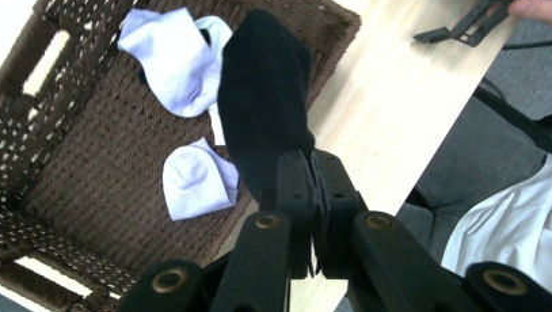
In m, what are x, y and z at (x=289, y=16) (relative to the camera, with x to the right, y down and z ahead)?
(0.015, -0.157, 0.332)

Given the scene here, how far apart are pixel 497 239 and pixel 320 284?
28.0 centimetres

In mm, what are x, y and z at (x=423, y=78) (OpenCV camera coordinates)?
(199, -105, 393)

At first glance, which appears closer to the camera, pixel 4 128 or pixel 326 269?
pixel 326 269

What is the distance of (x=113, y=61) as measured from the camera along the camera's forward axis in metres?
0.38

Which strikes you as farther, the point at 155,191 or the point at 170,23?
the point at 155,191

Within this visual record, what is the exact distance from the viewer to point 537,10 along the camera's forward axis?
0.30 m

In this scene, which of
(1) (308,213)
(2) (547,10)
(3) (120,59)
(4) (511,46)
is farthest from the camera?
(4) (511,46)

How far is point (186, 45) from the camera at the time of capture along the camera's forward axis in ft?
1.04

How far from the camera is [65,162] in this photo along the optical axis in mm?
381

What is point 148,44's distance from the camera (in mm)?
319

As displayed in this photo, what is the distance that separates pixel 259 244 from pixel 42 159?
17.07 inches

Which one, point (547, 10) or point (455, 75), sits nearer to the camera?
point (547, 10)

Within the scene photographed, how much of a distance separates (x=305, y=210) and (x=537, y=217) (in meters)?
0.51

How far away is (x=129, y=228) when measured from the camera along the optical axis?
15.21 inches

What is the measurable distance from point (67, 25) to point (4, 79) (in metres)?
0.08

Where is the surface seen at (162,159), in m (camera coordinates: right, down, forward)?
(-0.148, 0.004, 0.385)

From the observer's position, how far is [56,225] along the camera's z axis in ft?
1.26

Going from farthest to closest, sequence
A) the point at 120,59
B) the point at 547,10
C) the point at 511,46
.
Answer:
the point at 511,46 → the point at 120,59 → the point at 547,10

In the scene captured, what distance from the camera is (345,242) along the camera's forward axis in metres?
0.08

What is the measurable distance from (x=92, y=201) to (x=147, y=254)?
9.9 cm

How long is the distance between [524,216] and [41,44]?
0.65 metres

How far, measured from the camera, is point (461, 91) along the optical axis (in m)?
0.40
